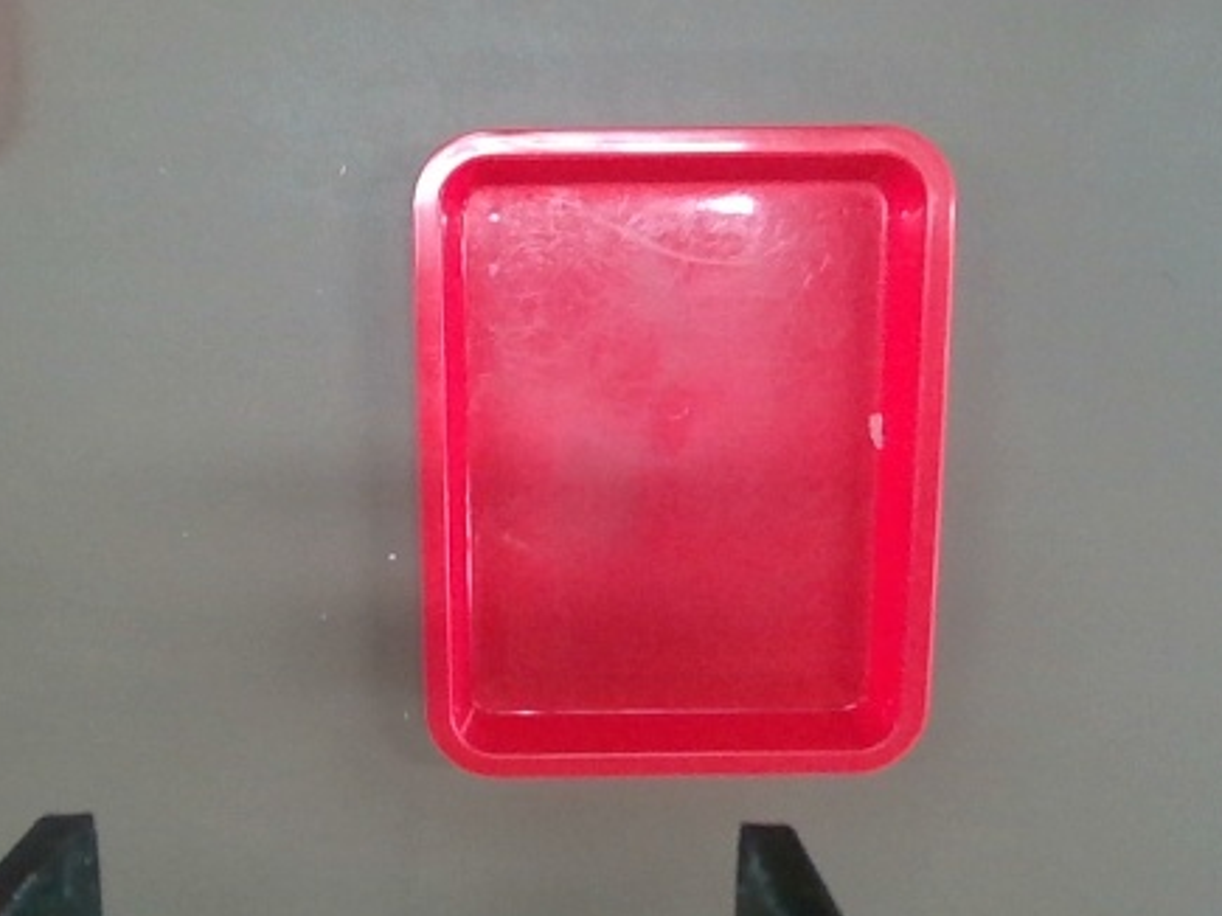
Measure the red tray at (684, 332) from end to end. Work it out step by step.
Actual span ≈ 32.7 cm
Edges: (683, 133), (694, 770)
Span in the image = √((694 − 683)² + (770 − 133)²) = 637 px
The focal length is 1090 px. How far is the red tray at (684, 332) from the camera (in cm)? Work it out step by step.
Distance from the camera = focal length × actual span ÷ span in the image = 1090 × 32.7 ÷ 637 = 56.0 cm
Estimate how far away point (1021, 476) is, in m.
0.575
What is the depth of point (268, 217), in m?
0.561
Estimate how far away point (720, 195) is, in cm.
55.3
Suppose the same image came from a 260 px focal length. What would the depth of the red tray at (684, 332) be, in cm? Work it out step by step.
Distance from the camera = focal length × actual span ÷ span in the image = 260 × 32.7 ÷ 637 = 13.3 cm
